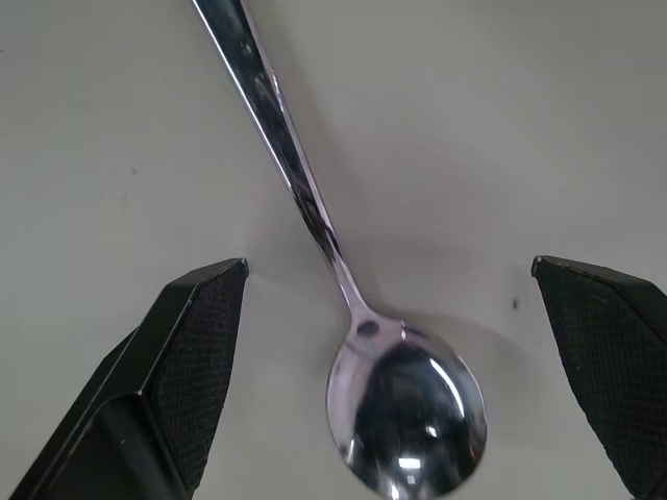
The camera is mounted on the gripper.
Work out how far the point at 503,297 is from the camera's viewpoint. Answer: Approximately 4.5 in.
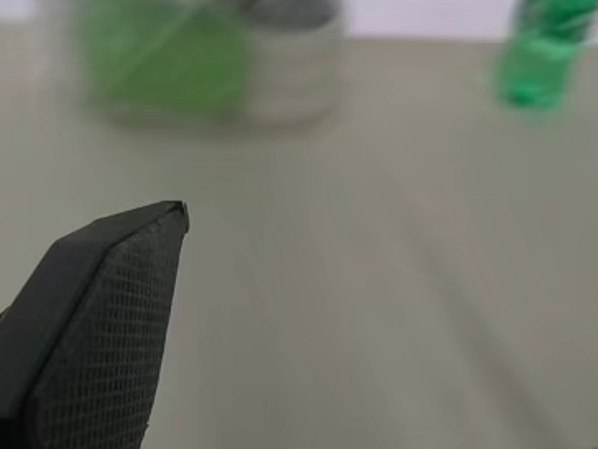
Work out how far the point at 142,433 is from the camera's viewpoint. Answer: Approximately 3.4 in.
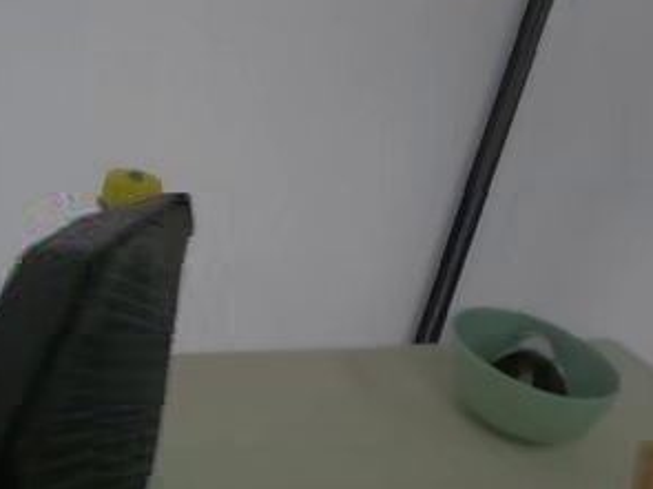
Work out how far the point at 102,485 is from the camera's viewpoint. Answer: Approximately 3.0 in.
